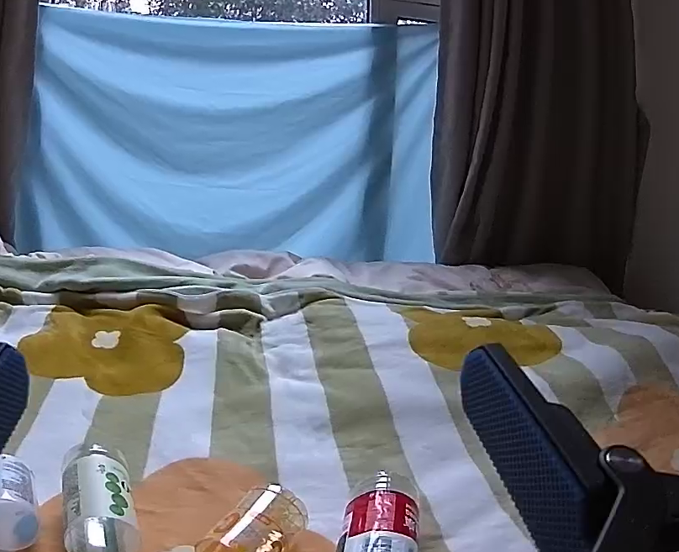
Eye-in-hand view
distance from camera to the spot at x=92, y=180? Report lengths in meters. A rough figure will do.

Approximately 1.15 meters.

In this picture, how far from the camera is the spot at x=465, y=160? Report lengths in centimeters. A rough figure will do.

The camera is 120 centimeters from the spot at x=465, y=160.

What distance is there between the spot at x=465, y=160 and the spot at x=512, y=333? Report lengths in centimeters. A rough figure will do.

56 centimeters

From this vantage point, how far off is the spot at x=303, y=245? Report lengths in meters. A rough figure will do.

The camera is 1.34 meters from the spot at x=303, y=245.

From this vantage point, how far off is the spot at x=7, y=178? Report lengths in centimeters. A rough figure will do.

Around 101 centimeters.

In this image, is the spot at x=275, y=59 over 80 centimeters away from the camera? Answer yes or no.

Yes.

